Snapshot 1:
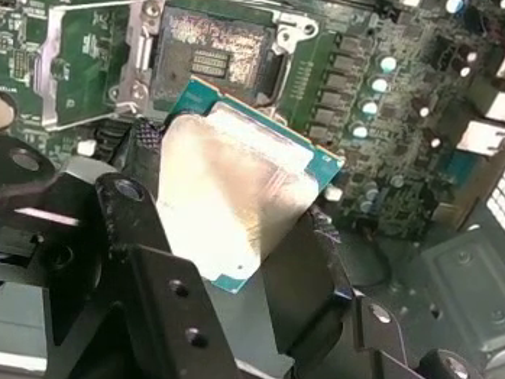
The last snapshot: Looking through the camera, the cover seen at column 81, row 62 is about 12.2 inches away.
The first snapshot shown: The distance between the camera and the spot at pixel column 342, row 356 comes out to 4.2 inches.
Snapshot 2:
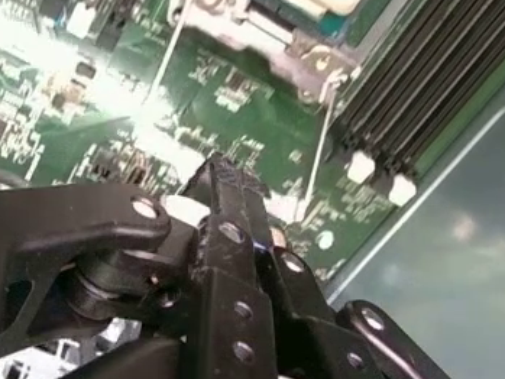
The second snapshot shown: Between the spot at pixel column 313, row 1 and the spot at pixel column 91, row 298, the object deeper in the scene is the spot at pixel column 313, row 1.
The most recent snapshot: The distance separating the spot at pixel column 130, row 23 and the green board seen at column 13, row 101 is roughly 2.1 inches.
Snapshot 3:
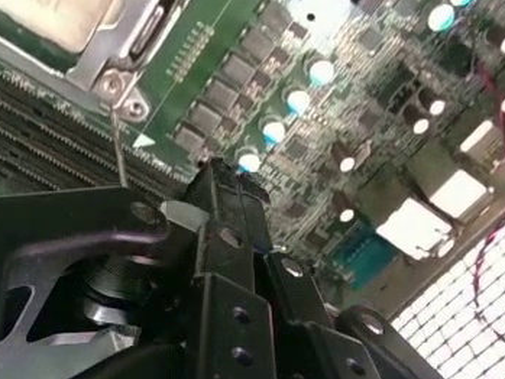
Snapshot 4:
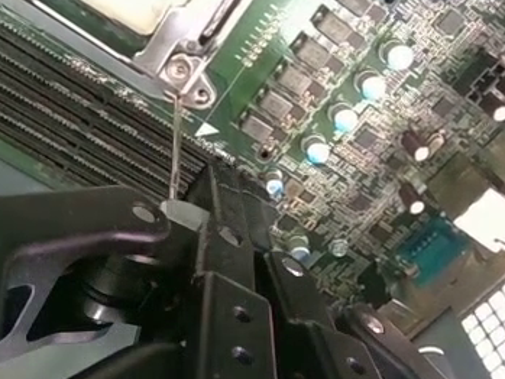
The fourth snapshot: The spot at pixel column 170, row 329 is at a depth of 3.9 inches.
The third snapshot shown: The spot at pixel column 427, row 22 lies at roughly 8.0 inches from the camera.
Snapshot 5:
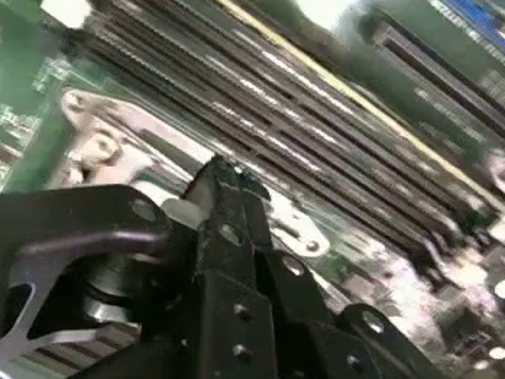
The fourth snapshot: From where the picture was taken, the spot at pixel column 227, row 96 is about 8.0 inches away.
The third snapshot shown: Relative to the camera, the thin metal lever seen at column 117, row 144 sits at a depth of 8.3 inches.
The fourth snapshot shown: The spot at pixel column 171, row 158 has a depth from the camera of 8.3 inches.
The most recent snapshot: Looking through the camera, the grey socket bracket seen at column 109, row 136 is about 6.8 inches away.
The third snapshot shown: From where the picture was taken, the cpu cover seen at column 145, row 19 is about 7.4 inches away.
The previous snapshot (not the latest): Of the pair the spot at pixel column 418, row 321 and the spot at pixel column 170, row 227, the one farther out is the spot at pixel column 418, row 321.
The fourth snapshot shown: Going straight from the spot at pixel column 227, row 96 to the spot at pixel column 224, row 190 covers 2.6 inches.
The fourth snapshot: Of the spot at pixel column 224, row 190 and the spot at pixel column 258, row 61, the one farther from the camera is the spot at pixel column 258, row 61.
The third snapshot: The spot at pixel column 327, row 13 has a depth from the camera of 7.8 inches.
